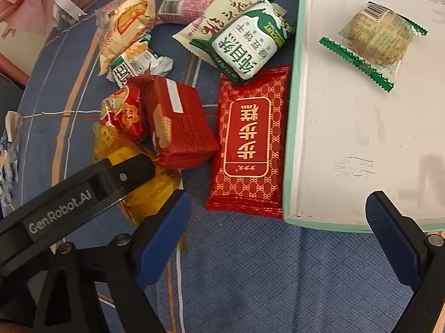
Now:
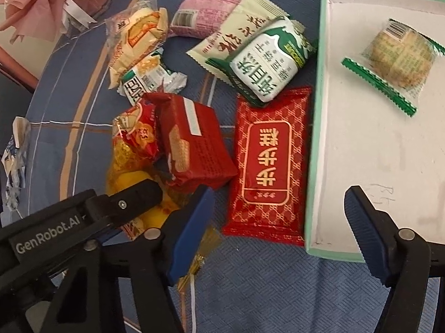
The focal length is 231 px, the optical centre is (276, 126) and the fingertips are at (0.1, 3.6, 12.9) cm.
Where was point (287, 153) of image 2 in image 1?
[267, 127]
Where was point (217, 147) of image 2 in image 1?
[199, 123]
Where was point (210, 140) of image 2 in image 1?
[192, 117]
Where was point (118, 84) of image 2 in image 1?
[108, 71]
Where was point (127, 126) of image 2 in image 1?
[114, 108]
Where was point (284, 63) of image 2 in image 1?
[264, 43]
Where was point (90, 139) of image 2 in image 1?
[80, 126]
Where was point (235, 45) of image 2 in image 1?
[218, 28]
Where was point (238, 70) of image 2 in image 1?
[219, 49]
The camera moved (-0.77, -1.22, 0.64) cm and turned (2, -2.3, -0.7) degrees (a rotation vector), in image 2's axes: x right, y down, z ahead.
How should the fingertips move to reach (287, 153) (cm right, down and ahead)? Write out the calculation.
Same point in image 1: (267, 127)
Lens distortion: small
Corrected for the turn = (267, 127) rotated by (-2, 2.3, 0.7) degrees = (276, 135)
Parallax in y = 135 − 153 = -18 px
Pixels from centre = 135 − 126 = 9 px
Depth = (focal length × move down − pixels from centre × move ahead) ÷ parallax = (231 × (-1.22) − 9 × 0.64) ÷ (-18) = (-281.82 − 5.76) ÷ (-18) = -287.58 ÷ (-18) = 16.0 cm
Right of the camera = (x − centre x) × depth ÷ focal length = (287 − 276) × 16.0 ÷ 231 = 0.8 cm
Down from the camera = (y − centre y) × depth ÷ focal length = (153 − 126) × 16.0 ÷ 231 = 1.9 cm
Offset = (right, down, depth) − fingertips = (0.8, 1.9, 16.0) − (0.1, 3.6, 12.9) = (0.7, -1.7, 3.1) cm
Between the fingers? no
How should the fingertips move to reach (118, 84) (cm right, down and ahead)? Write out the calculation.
Same point in image 1: (108, 71)
Lens distortion: too large to triangulate
Depth by eye ≈ 21.4 cm
Right of the camera ≈ -17.8 cm
Down from the camera ≈ -4.8 cm
Offset = (right, down, depth) − fingertips = (-17.8, -4.8, 21.4) − (0.1, 3.6, 12.9) = (-17.9, -8.4, 8.5) cm
Between the fingers? no
